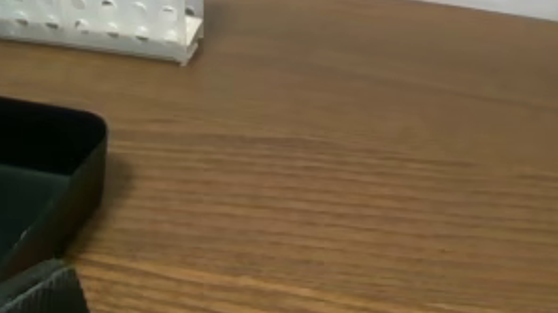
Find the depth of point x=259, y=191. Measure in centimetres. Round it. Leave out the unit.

37

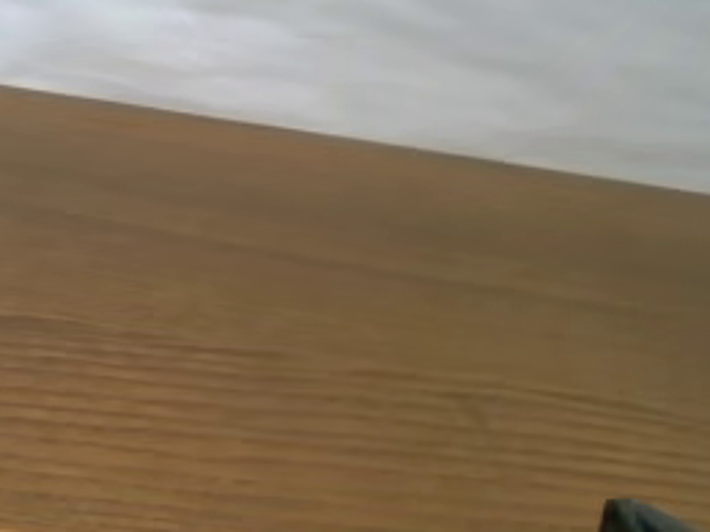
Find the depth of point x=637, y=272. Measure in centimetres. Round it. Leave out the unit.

57

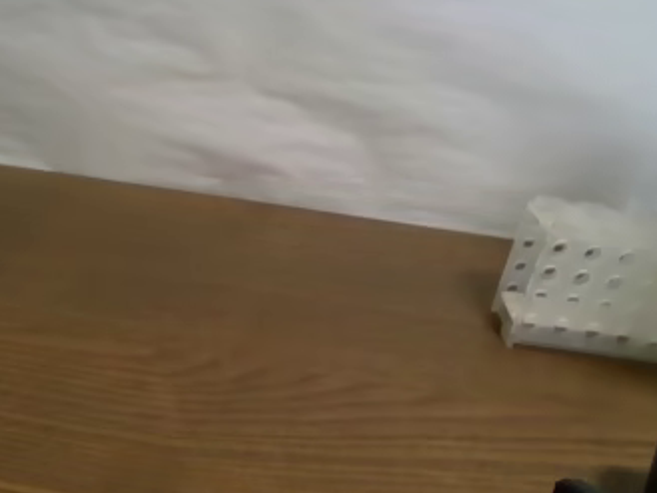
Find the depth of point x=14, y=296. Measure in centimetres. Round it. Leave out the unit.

42

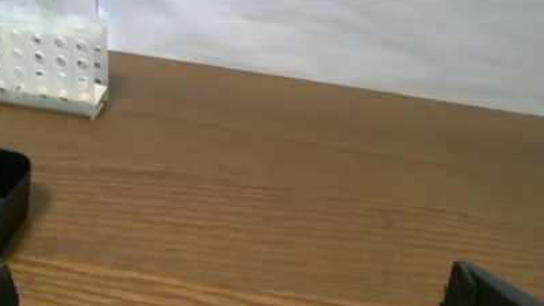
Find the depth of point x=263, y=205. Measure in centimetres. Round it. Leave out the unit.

39

